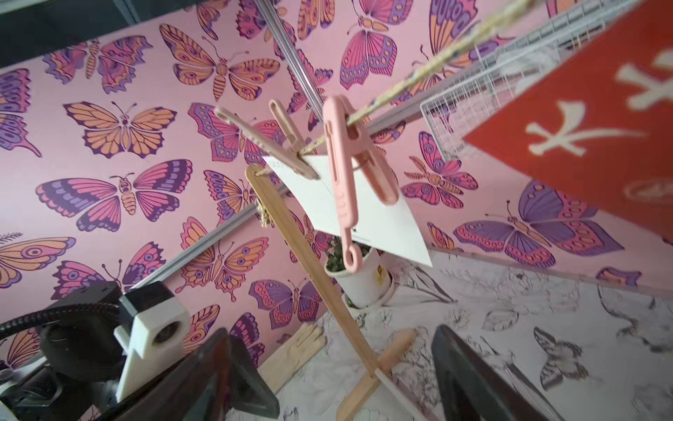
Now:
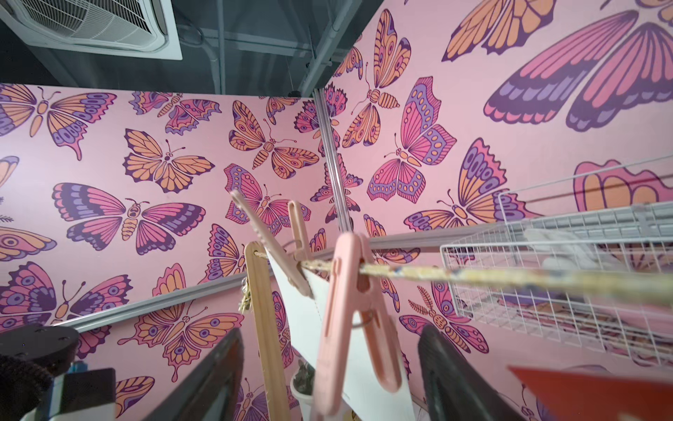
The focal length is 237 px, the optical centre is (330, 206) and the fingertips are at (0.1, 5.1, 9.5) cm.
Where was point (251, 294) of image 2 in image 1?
[267, 211]
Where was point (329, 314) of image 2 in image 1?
[334, 167]
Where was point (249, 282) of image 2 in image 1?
[262, 201]
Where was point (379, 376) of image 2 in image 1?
[382, 199]
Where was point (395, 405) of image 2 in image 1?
[397, 212]
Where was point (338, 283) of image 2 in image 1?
[333, 139]
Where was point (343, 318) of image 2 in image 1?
[342, 164]
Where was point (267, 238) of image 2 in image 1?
[263, 141]
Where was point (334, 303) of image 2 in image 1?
[333, 158]
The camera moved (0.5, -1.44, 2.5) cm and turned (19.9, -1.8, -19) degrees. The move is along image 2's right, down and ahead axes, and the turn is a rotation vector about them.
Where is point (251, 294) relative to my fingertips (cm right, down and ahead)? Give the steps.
Same point in image 1: (267, 211)
Lens distortion: small, but non-square pixels can throw off triangulation
Depth ≈ 31.5 cm
Right of the camera ≈ -10.6 cm
Down from the camera ≈ 11.0 cm
From the fingertips = (right, down, depth) - fingertips = (-10.6, 11.0, 31.5) - (0.1, 5.1, 9.5) = (-10.7, 5.9, 22.0) cm
Would closing now pinch that exact spot? no
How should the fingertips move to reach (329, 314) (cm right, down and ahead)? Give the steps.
Same point in image 1: (334, 167)
Lens distortion: small, but non-square pixels can throw off triangulation
Depth ≈ 8.7 cm
Right of the camera ≈ 0.0 cm
Down from the camera ≈ 3.7 cm
From the fingertips = (right, down, depth) - fingertips = (0.0, 3.7, 8.7) - (0.1, 5.1, 9.5) = (-0.1, -1.4, -0.8) cm
Would closing now pinch that exact spot? maybe
